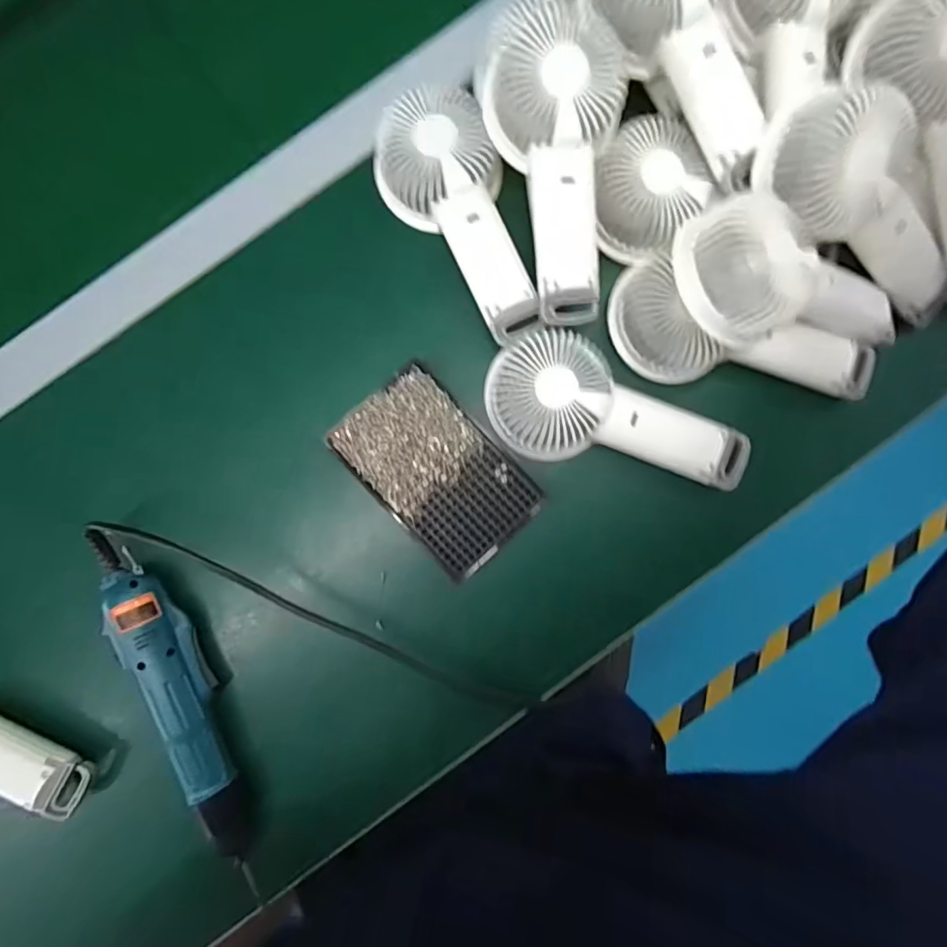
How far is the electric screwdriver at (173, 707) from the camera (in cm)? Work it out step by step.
Edges: (85, 535), (262, 900)
True size across the view ≈ 27.7 cm
Size in pixels = sqrt((262 - 85)^2 + (900 - 535)^2) = 406 px
Focal length ≈ 520 px
Depth = focal length * true size / size in pixels = 520 * 27.7 / 406 = 35.5 cm
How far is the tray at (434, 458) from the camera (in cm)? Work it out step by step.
Edges: (367, 396), (506, 542)
True size across the view ≈ 14.0 cm
Size in pixels = sqrt((506 - 367)^2 + (542 - 396)^2) = 202 px
Depth = focal length * true size / size in pixels = 520 * 14.0 / 202 = 36.0 cm
